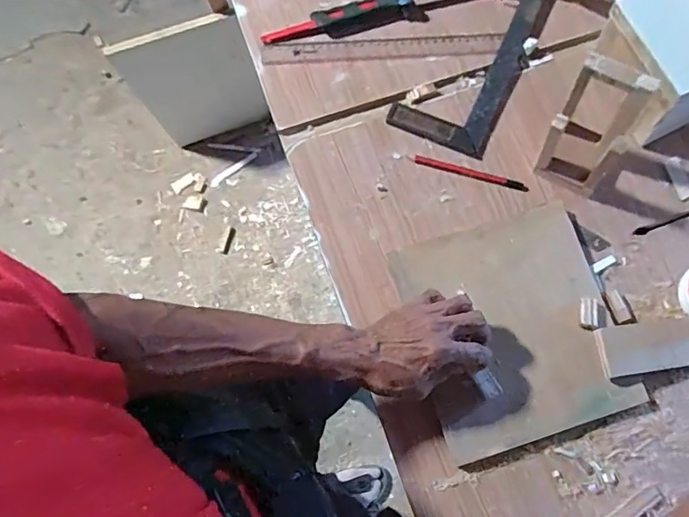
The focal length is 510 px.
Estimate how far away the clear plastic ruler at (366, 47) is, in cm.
62.2
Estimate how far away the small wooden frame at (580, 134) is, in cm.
52.9
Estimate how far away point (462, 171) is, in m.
0.585
